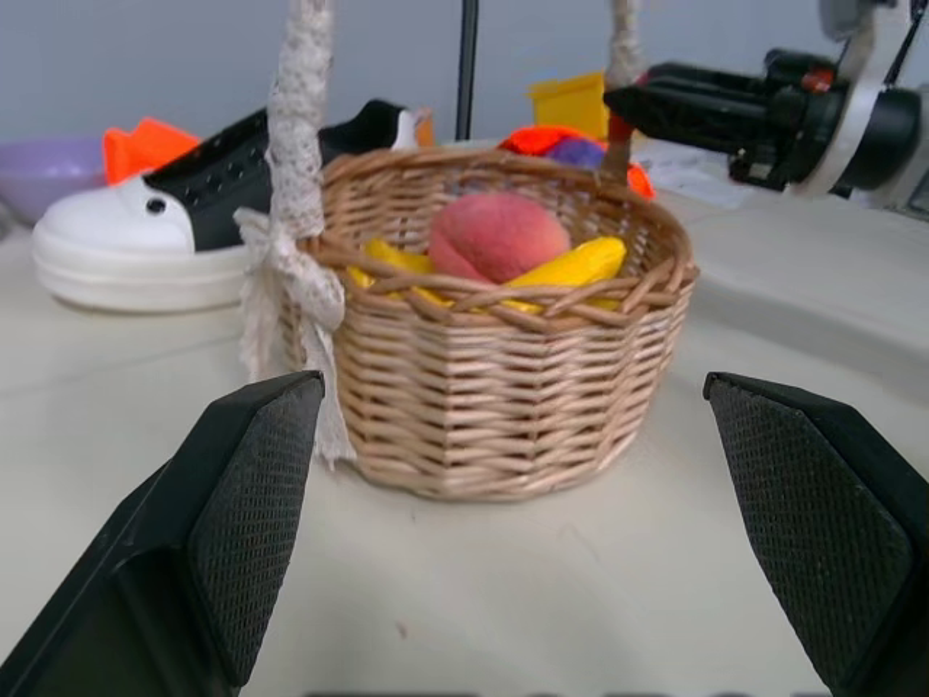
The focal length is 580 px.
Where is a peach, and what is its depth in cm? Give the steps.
Position in the image: (491, 238)
Edges: (430, 238), (569, 238)
Apparent size = 569 - 430 = 139 px
Real size ~ 6.7 cm
Depth = focal length * real size / apparent size = 580 * 6.7 / 139 = 28.0 cm
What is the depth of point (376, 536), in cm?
22.5
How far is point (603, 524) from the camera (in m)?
0.24
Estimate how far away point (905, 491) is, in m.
0.06
